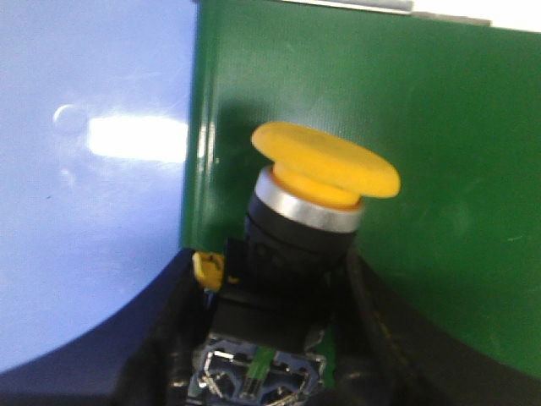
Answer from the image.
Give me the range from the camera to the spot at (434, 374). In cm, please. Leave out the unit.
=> 6.6
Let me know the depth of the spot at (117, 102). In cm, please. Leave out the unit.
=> 21.4
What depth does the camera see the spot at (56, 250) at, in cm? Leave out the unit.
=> 21.9
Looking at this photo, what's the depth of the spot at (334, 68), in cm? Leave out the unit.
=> 15.4
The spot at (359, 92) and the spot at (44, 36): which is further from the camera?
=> spot at (44, 36)
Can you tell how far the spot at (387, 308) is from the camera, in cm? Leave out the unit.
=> 9.0
